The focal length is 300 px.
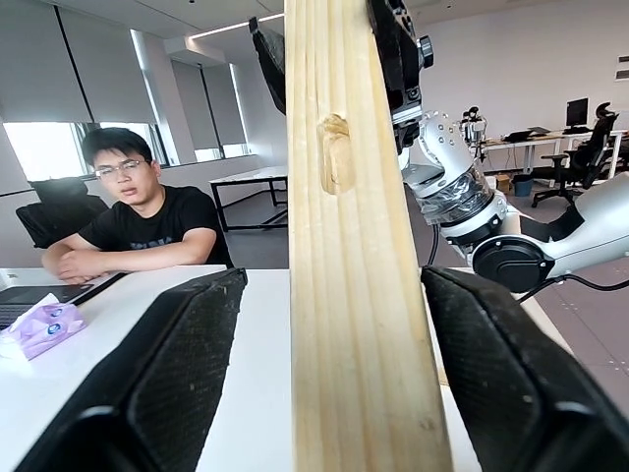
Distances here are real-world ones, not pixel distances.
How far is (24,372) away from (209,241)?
57.9 cm

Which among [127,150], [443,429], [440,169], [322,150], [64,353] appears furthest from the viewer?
[127,150]

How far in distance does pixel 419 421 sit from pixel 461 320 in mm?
26

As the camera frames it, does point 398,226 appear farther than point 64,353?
No

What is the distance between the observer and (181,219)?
3.433 feet

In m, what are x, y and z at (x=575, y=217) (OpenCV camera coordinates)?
(0.240, -0.037, 0.287)

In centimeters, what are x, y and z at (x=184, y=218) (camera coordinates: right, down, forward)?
(-49.5, -13.0, 104.7)

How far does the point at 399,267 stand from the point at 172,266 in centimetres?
100.1

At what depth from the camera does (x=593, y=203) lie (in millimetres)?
280

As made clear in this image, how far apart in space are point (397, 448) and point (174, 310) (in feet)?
0.198

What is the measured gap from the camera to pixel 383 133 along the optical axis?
0.330 ft

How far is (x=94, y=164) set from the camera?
34.27 inches

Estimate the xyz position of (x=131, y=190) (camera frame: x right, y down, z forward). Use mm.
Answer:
(-598, -201, 921)

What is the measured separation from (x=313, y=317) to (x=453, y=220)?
0.255m

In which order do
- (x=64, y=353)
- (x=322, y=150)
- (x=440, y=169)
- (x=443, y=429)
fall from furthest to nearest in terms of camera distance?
1. (x=64, y=353)
2. (x=440, y=169)
3. (x=322, y=150)
4. (x=443, y=429)

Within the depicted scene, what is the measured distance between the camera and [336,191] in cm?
9.6

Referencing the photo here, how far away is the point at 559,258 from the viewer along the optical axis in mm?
291

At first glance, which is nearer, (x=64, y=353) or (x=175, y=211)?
(x=64, y=353)

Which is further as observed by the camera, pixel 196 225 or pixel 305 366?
pixel 196 225

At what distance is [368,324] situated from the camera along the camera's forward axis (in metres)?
0.080

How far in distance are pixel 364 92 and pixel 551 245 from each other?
281 mm

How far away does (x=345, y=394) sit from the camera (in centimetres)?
7.5

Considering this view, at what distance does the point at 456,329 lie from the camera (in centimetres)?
7.7
